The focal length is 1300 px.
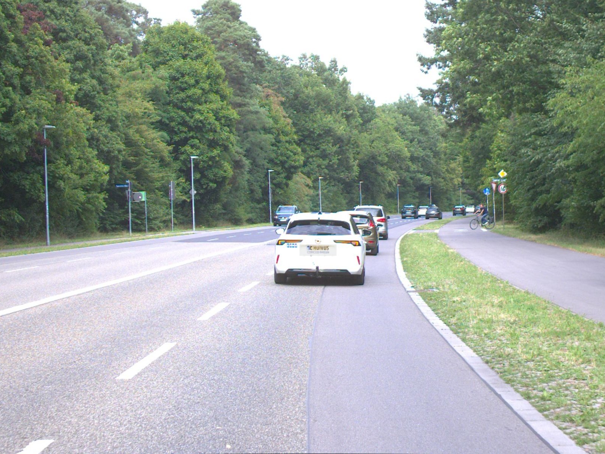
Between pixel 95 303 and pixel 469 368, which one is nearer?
pixel 469 368

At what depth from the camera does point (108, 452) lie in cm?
793

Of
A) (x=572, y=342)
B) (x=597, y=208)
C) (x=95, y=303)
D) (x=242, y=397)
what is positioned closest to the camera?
(x=242, y=397)

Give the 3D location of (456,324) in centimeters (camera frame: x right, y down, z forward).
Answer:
(203, 127, 1710)

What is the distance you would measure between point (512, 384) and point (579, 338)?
3.56m

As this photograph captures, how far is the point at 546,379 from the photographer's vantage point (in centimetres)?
1149

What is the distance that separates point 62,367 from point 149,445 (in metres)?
4.00

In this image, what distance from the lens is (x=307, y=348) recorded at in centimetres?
1396

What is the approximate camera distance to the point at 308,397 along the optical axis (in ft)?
34.0

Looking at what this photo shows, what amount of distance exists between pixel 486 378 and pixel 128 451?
469 centimetres

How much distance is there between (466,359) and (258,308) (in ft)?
21.9

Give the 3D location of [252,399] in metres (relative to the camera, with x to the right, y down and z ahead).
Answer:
(-0.39, 1.34, 10.17)

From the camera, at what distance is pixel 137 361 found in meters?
12.6

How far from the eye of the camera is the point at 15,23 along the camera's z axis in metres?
50.0

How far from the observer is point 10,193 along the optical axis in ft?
201

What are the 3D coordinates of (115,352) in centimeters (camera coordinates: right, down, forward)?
(-194, 129, 1349)

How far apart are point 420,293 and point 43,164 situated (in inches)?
1618

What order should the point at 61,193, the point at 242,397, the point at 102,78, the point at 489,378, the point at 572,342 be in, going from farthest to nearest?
1. the point at 102,78
2. the point at 61,193
3. the point at 572,342
4. the point at 489,378
5. the point at 242,397

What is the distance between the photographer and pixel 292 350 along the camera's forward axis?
1380cm

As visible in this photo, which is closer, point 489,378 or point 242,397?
point 242,397

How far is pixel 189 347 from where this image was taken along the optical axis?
13867 mm

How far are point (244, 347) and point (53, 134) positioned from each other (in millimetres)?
45884

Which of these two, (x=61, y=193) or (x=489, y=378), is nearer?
(x=489, y=378)
